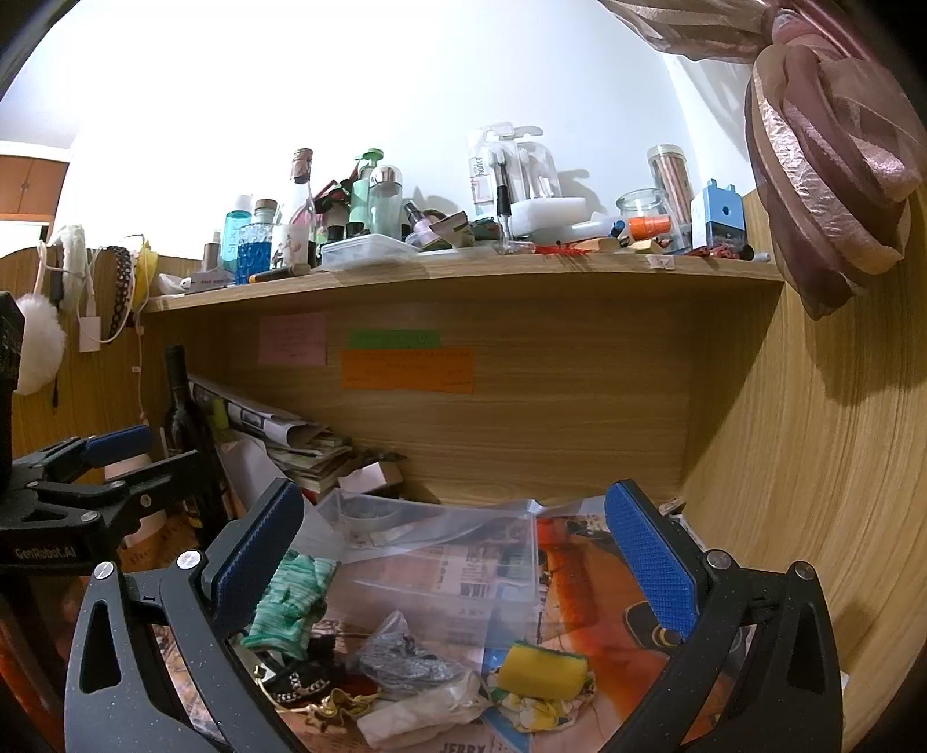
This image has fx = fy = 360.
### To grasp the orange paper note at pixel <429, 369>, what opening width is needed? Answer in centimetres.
5.9 cm

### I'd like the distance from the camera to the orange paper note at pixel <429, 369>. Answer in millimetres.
510 mm

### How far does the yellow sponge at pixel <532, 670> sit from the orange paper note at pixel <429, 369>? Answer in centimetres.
40.2 cm

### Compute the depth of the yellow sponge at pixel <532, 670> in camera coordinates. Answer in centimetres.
18.9 cm

